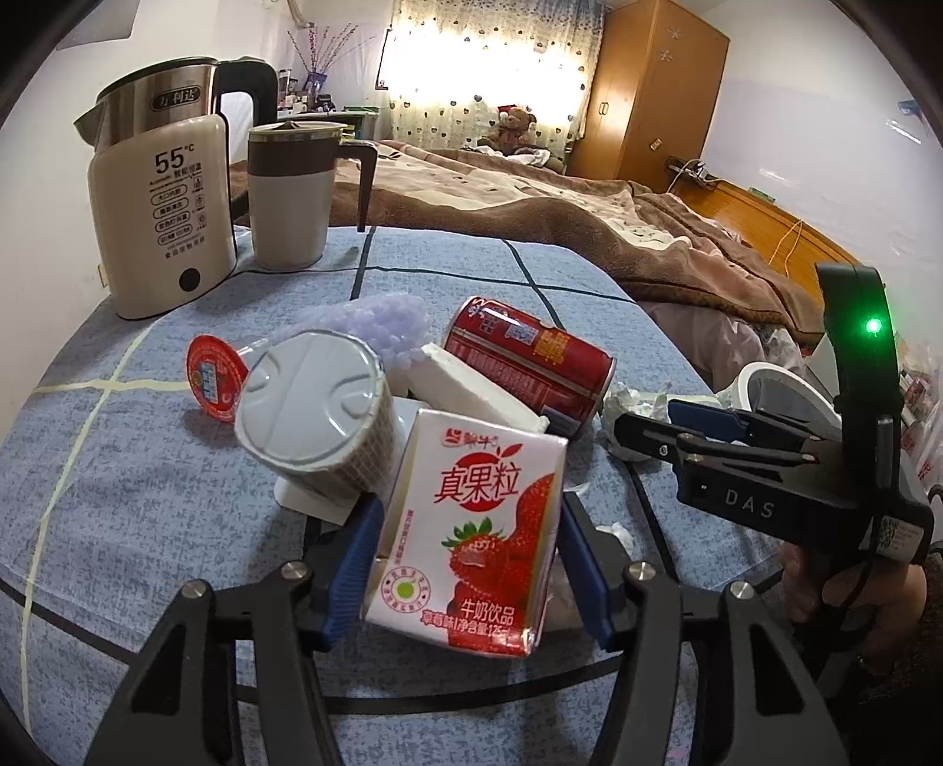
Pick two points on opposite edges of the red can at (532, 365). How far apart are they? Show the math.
True size ≈ 8.4 cm
Endpoints: (452, 320), (600, 404)
Size in the image = √((600 - 452)² + (404 - 320)²) = 170 px
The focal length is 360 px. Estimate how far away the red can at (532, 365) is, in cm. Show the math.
Depth = focal length × true size / size in the image = 360 × 8.4 / 170 = 17.8 cm
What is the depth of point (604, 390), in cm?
16.5
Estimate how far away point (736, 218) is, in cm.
123.2
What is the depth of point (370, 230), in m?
0.37
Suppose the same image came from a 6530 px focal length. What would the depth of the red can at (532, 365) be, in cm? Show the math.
Depth = focal length × true size / size in the image = 6530 × 8.4 / 170 = 322.7 cm
